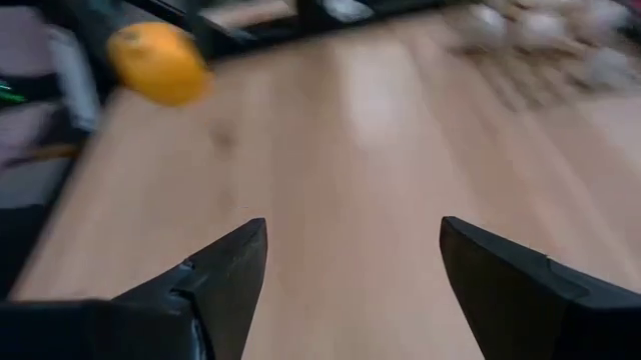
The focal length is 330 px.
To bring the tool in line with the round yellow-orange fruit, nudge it left.
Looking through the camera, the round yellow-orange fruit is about 7.8 inches away.
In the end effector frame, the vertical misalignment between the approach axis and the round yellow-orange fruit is 2.3 inches up.
